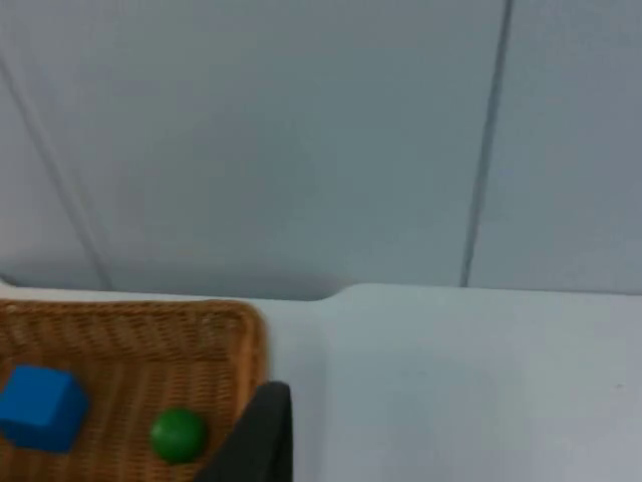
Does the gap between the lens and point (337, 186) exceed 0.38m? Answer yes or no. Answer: yes
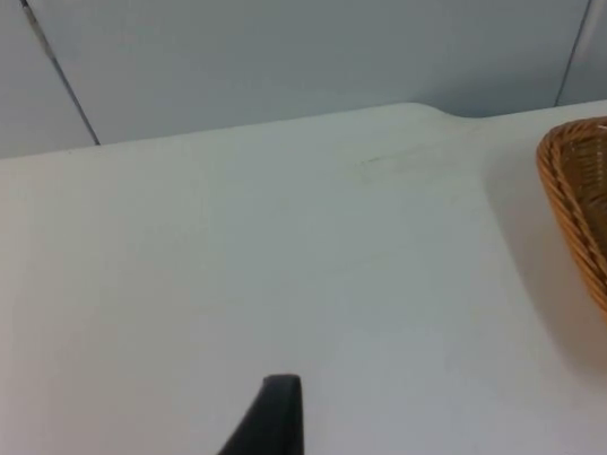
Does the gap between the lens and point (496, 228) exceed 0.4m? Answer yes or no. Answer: yes
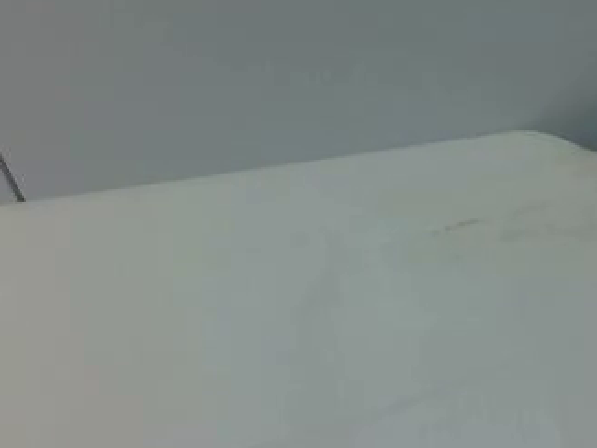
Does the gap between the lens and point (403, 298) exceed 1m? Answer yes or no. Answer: no
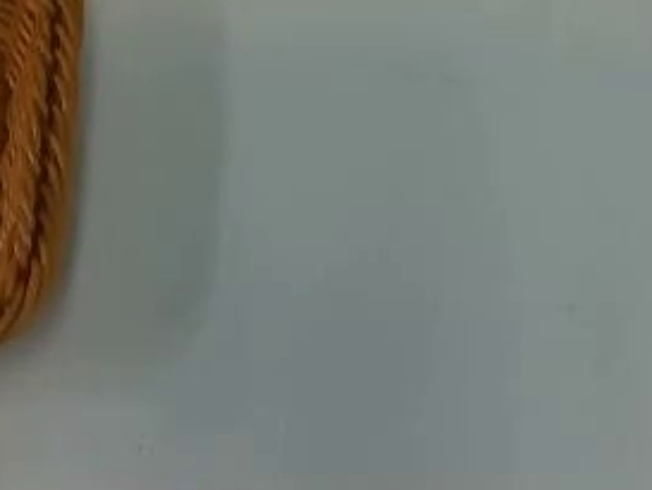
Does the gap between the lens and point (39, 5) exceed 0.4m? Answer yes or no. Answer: yes
